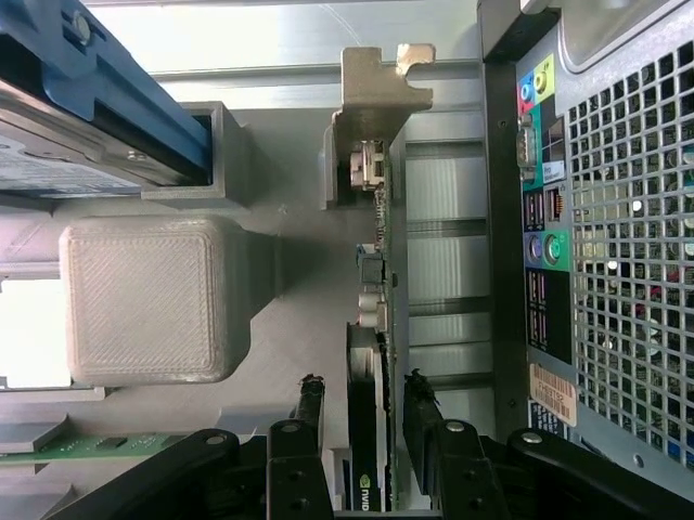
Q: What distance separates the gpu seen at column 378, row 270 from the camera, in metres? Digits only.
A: 0.137
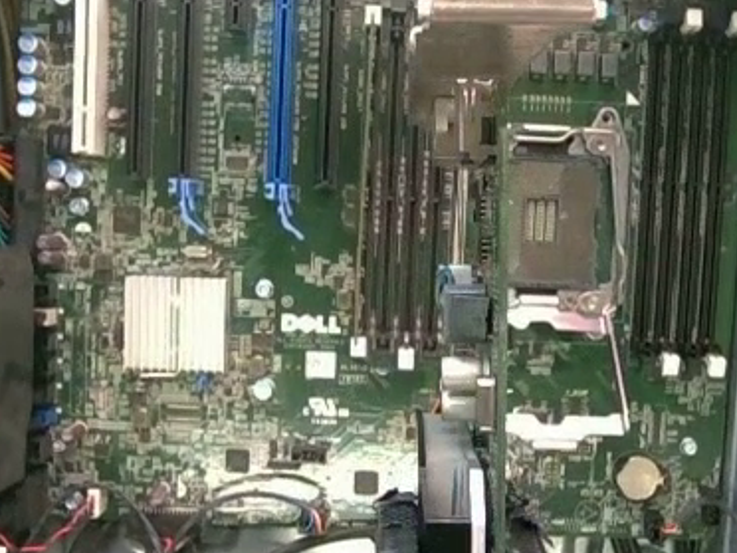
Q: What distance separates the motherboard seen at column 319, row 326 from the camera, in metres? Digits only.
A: 0.349
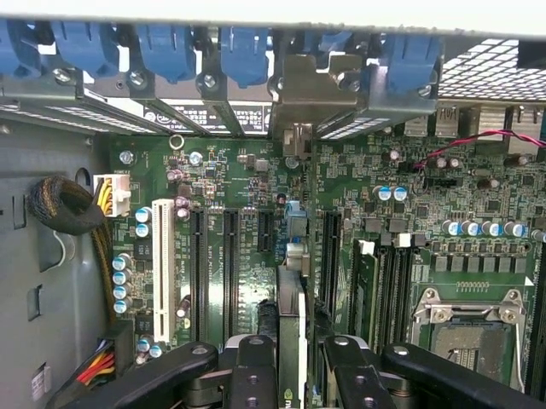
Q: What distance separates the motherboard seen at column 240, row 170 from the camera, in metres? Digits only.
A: 0.205
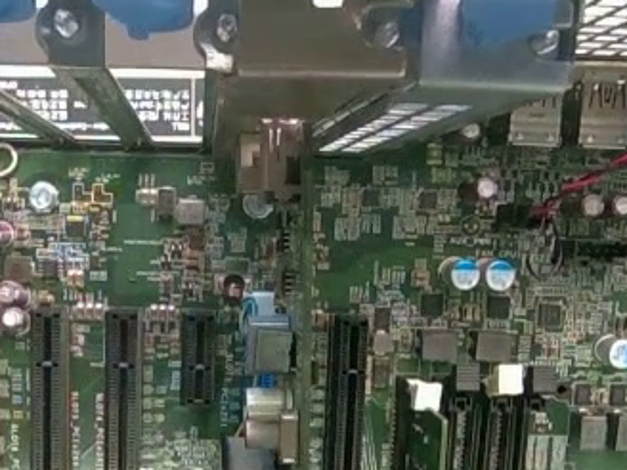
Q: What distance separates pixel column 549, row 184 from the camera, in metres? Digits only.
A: 0.219
